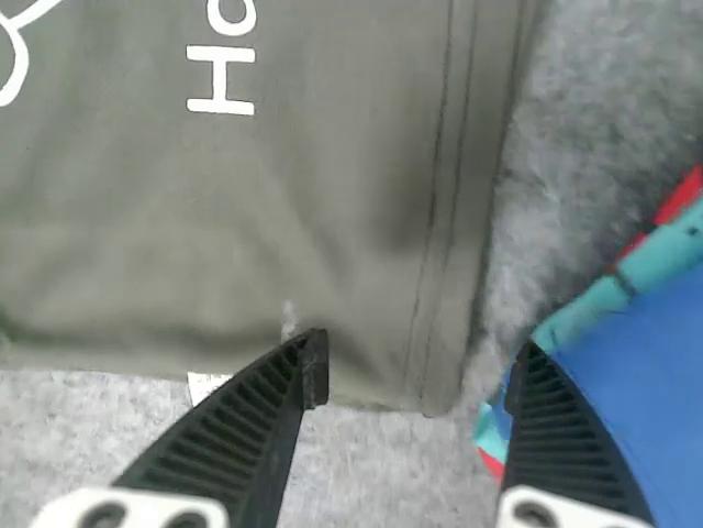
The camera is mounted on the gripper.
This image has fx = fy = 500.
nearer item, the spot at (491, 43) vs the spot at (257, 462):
the spot at (257, 462)
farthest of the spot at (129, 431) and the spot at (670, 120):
the spot at (129, 431)
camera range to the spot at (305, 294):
17.1 centimetres
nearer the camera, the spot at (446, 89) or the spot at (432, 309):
the spot at (446, 89)
